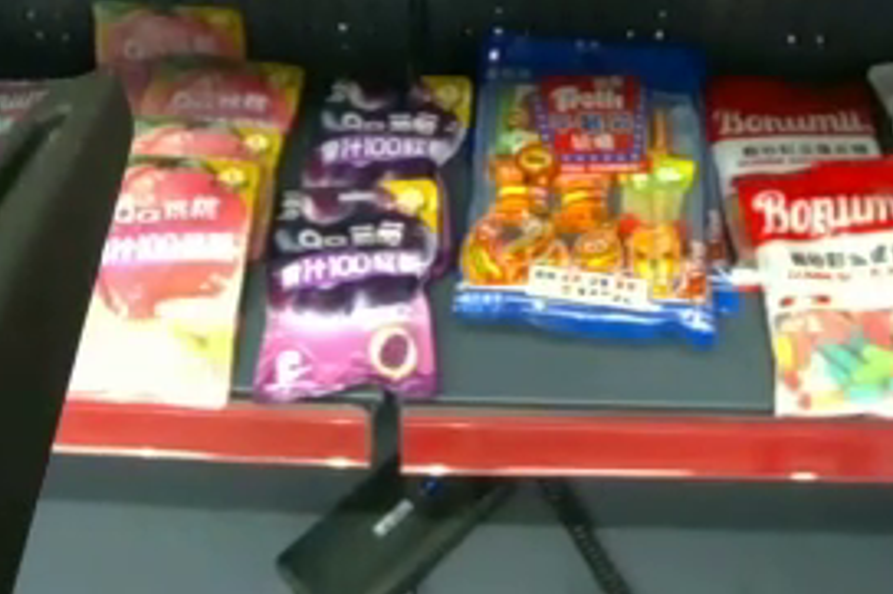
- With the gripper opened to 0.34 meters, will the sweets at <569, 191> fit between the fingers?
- yes
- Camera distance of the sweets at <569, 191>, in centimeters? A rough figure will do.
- 71 centimeters
